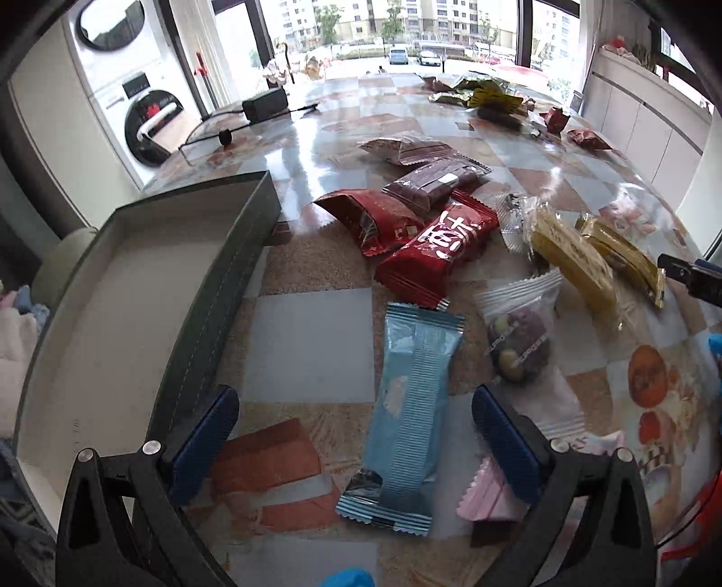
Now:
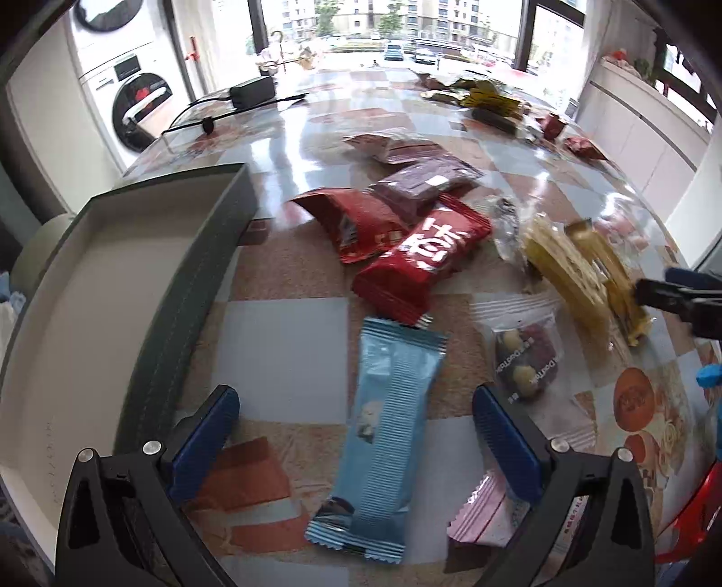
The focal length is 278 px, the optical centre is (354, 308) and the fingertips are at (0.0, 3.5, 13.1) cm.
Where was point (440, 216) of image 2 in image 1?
[453, 210]
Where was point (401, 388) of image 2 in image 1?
[423, 365]
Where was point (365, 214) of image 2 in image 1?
[382, 211]
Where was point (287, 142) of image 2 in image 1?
[300, 150]
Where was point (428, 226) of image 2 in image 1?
[442, 219]
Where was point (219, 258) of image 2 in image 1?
[247, 259]
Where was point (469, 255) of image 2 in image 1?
[481, 245]
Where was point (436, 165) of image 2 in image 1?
[445, 164]
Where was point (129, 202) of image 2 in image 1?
[154, 212]
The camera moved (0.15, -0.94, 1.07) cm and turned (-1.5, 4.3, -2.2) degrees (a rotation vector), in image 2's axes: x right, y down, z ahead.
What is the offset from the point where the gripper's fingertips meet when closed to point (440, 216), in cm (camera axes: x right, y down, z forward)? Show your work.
In image 1: (453, 210)
Lens distortion: small
Corrected for the turn = (453, 210) rotated by (1.5, -4.3, 2.2) degrees = (435, 208)
Disparity in y = 208 - 216 = -8 px, too small to triangulate
Depth ≈ 14.2 cm
Right of the camera ≈ 4.7 cm
Down from the camera ≈ -5.1 cm
Offset = (right, down, depth) - fingertips = (4.7, -5.1, 14.2) - (0.0, 3.5, 13.1) = (4.7, -8.6, 1.1) cm
Between the fingers? no
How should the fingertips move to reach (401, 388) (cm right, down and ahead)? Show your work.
In image 1: (423, 365)
Lens distortion: small
Corrected for the turn = (423, 365) rotated by (1.5, -4.3, 2.2) degrees = (399, 359)
Disparity in y = 359 - 388 = -29 px
Pixels from centre = 359 - 308 = 51 px
Depth = (focal length · move down - pixels from centre · move ahead) / disparity = (278 · (-0.94) - 51 · 1.07) / (-29) = (-261.32 - 54.57) / (-29) = -315.89 / (-29) = 10.9 cm
Right of the camera ≈ 1.9 cm
Down from the camera ≈ 3.3 cm
Offset = (right, down, depth) - fingertips = (1.9, 3.3, 10.9) - (0.0, 3.5, 13.1) = (1.9, -0.2, -2.2) cm
Between the fingers? yes
